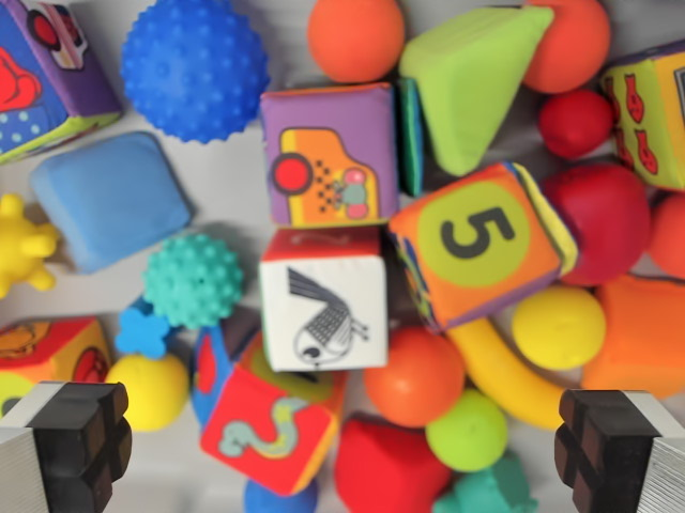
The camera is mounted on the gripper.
Operator: Sliding the snake straight sideways in the image until it meets the orange ball at 413,376, which direction would it travel: right or left?
Robot: right
Operator: Which direction, left or right, must x grow across the image so that the spiky blue ball at 195,68 gets a larger x than the car?
Robot: left
Operator: A horizontal line sweeps up the photo from the bottom edge. Which of the car or the snake does it touch first?
Robot: the snake
Operator: If image x increased to the left instead, would the x of the small green ball at 467,431 minus the x of the car be negative or positive?
Robot: negative
Operator: If the image were cropped to keep only x < width / 2, would the spiky blue ball at 195,68 be cut out?
Robot: no
Operator: From the camera's view, which of the two is not the leftmost: the snake or the small green ball at 467,431?
Robot: the small green ball
